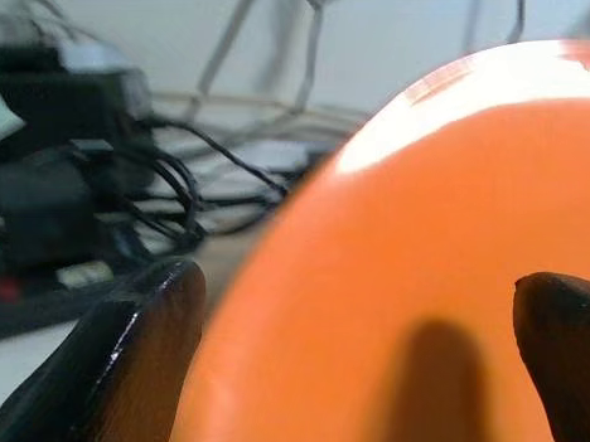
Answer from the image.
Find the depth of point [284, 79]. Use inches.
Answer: 19.1 inches.
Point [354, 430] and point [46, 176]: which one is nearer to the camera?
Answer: Point [354, 430].
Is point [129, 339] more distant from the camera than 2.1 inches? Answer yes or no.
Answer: Yes.
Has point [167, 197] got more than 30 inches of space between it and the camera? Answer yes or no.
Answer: No.
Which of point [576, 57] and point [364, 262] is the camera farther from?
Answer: Point [576, 57].
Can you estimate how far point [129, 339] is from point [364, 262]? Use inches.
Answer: 2.2 inches.
